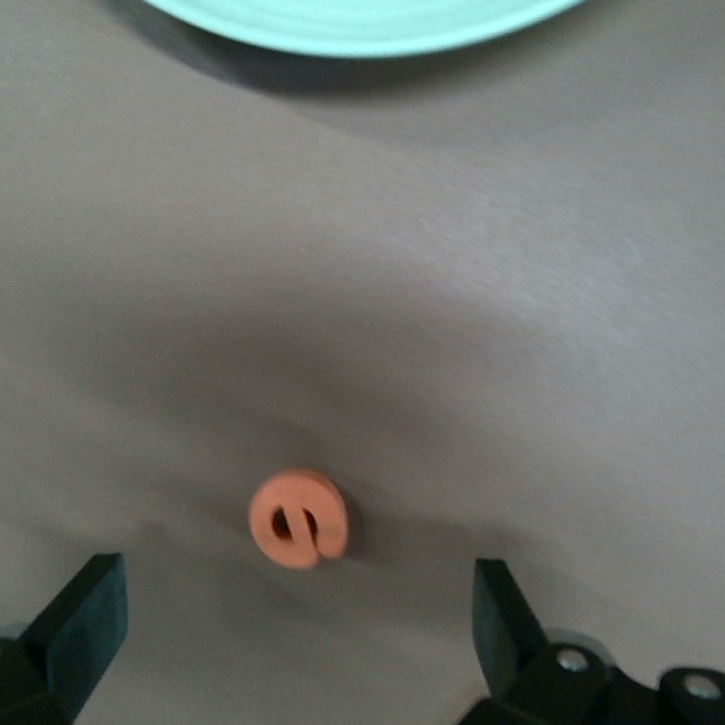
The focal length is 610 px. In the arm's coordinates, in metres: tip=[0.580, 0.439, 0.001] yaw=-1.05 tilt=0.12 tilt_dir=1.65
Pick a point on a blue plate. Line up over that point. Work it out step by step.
Blue plate: at (329, 16)
Going straight down, the gripper lands at: (306, 571)
Offset right in the picture ~ 0.009 m
Offset up in the picture ~ 0.142 m
Picture right, in the arm's axes = (cos(yaw), sin(yaw)) = (cos(-1.05), sin(-1.05)) = (0.498, -0.867)
Picture up, in the arm's axes = (-sin(yaw), cos(yaw)) = (0.867, 0.498)
Move = offset right * picture right + offset up * picture up = 0.009 * (0.498, -0.867) + 0.142 * (0.867, 0.498) = (0.128, 0.063) m
Target = tip + move = (0.580, 0.439) + (0.128, 0.063) = (0.708, 0.502) m
Distance to move = sqrt(0.128**2 + 0.063**2) = 0.143 m
Lined up already (within 0.02 m)? 0.143 >= 0.02, so no
